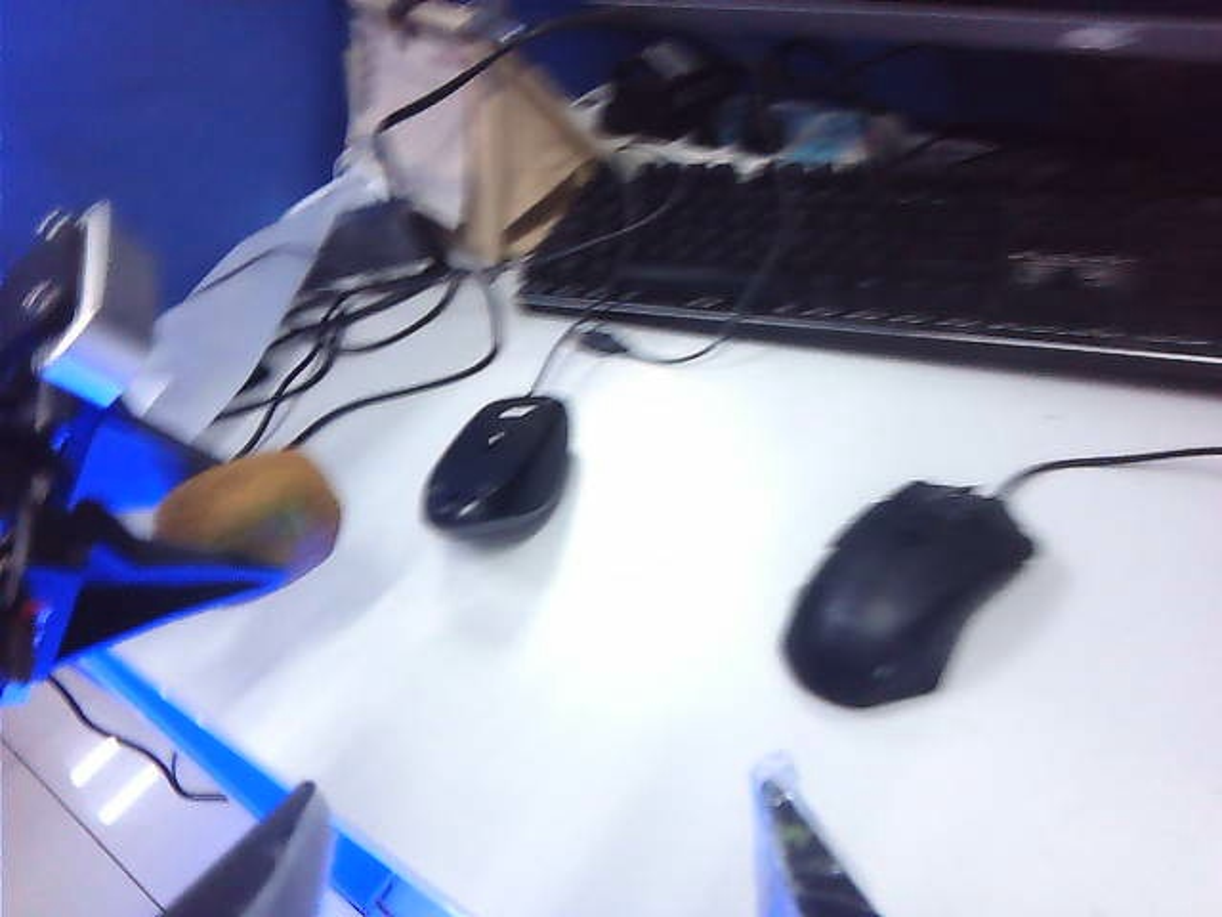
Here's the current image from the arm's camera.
### How much jaw opening does the upside-down mouse near (499, 465) require? Tell me briefly.
About 0.063 m.

### How much jaw opening does the kiwi near (251, 505) require? Tell me briefly.
About 0.043 m.

### Using depth, how far is the kiwi near (251, 505) from the upside-down mouse near (499, 465)? Tell me briefly.
About 0.120 m apart.

### Estimate depth: the kiwi near (251, 505). Tell me briefly.
Roughly 0.329 m from the viewpoint.

### Depth reading at the upside-down mouse near (499, 465)? Tell me briefly.
Around 0.416 m.

